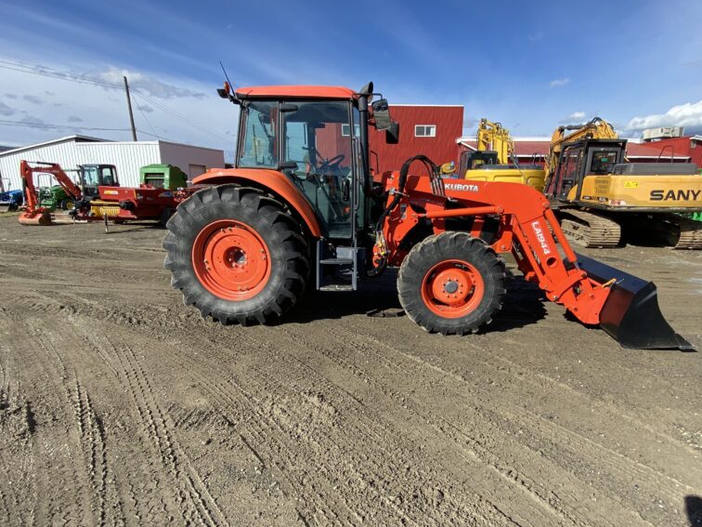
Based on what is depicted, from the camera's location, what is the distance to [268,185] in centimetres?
471

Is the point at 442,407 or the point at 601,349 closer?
the point at 442,407

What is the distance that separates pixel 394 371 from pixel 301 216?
6.75ft

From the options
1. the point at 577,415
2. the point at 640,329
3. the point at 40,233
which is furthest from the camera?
the point at 40,233

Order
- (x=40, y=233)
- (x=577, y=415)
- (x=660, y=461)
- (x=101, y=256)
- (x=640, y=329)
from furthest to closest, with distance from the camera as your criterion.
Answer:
1. (x=40, y=233)
2. (x=101, y=256)
3. (x=640, y=329)
4. (x=577, y=415)
5. (x=660, y=461)

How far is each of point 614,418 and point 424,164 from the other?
3.44 m

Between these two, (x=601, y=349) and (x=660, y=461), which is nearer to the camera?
(x=660, y=461)

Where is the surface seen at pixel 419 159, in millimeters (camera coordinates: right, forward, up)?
(793, 5054, 1182)

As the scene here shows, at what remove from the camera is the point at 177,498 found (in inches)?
87.2

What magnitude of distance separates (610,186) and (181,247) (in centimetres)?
924

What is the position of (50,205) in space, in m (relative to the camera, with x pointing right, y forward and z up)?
(-13.02, 19.88, 2.45)

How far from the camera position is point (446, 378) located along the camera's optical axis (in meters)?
3.51

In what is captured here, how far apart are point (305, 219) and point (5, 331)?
3303 mm

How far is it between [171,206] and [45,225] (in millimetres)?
4281

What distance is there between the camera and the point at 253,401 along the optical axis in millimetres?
3181

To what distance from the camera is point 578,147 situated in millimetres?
11718

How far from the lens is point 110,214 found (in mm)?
14626

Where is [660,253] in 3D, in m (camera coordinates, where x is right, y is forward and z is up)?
(7.10, 9.71, 0.23)

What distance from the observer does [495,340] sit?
432 centimetres

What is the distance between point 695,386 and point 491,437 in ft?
6.49

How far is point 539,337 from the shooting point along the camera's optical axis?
4375 mm

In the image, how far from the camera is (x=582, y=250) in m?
10.1

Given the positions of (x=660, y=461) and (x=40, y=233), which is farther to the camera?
(x=40, y=233)
